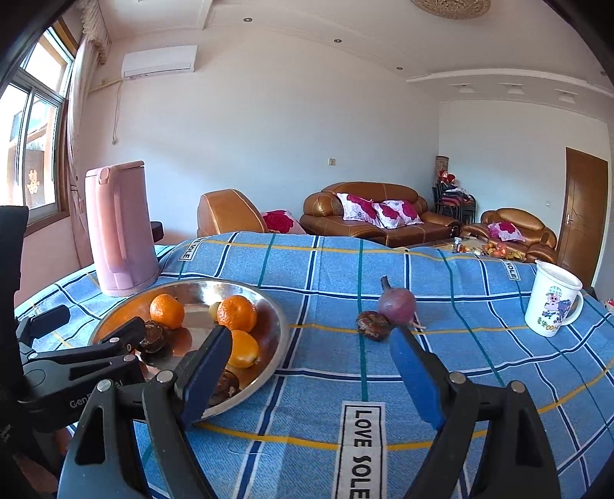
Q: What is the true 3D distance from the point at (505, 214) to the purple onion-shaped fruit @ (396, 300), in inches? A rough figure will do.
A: Approximately 150 inches
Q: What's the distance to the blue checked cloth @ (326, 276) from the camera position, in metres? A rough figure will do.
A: Approximately 0.37 metres
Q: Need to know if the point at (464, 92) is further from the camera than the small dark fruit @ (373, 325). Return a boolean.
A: True
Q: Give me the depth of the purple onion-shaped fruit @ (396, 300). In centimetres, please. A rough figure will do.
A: Approximately 27 centimetres
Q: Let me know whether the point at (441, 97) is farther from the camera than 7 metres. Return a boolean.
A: False
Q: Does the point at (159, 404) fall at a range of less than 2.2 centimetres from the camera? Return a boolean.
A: False
